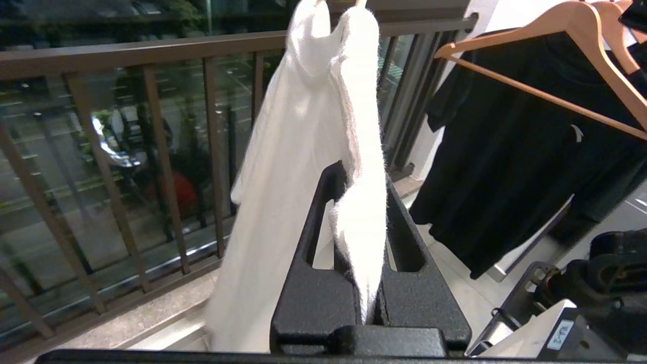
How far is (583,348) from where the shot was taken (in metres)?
0.266

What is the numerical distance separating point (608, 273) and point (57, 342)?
1270 millimetres

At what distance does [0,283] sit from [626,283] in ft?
3.953

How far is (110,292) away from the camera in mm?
949

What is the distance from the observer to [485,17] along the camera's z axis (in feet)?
4.222

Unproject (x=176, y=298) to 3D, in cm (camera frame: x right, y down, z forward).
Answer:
(-48.1, 36.4, 106.1)

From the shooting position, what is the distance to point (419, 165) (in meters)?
1.727

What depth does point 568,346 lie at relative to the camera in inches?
10.45

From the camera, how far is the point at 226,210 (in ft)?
3.524

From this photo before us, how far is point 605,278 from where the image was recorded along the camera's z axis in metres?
0.505

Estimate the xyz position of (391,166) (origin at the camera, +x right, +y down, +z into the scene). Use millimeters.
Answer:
(324, -98, 1569)

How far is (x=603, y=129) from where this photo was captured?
0.648 m

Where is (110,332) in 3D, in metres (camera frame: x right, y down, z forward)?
(-0.629, 0.432, 0.958)

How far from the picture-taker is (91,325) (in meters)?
0.947
